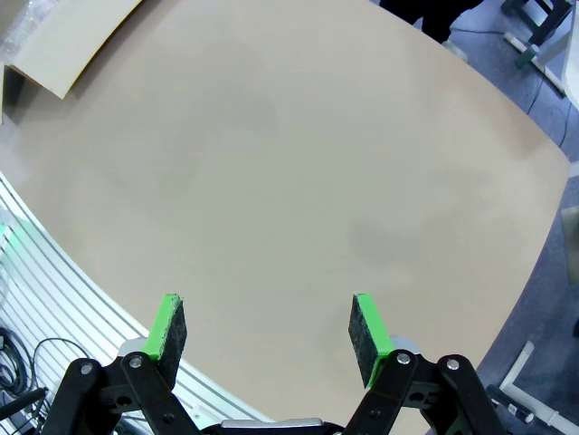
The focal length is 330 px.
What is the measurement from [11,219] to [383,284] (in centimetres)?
77.0

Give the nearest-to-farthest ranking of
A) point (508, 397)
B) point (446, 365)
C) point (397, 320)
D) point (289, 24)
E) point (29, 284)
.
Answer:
point (446, 365), point (397, 320), point (289, 24), point (29, 284), point (508, 397)

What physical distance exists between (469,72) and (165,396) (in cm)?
54.6

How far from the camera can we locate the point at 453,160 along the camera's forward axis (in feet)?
1.349

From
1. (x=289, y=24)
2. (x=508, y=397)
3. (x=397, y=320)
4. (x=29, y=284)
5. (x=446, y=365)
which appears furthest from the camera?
(x=508, y=397)

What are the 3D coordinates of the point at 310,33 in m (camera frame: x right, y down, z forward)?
(0.030, -0.280, 0.427)

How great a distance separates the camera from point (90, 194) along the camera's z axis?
0.420 metres

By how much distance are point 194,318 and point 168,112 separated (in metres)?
0.283

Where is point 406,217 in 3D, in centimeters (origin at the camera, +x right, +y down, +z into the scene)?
(15.1, -0.8, 40.6)

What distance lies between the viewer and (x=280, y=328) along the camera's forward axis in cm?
40.0

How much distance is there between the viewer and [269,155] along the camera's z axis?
416 millimetres

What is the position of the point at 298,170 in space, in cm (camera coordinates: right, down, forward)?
(1.1, -6.7, 41.3)

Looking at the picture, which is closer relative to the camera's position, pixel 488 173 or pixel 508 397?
pixel 488 173

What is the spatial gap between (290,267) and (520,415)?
125.0 centimetres

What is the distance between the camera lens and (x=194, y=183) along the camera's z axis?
414 mm

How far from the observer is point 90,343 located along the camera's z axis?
0.551 meters

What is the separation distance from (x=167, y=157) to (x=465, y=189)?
410mm

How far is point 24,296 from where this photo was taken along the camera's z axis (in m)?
0.552

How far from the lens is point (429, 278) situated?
400 mm

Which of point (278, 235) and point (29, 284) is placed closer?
point (278, 235)

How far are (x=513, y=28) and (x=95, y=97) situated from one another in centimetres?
206.5

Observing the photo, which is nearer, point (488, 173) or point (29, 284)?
point (488, 173)

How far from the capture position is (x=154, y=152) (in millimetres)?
416
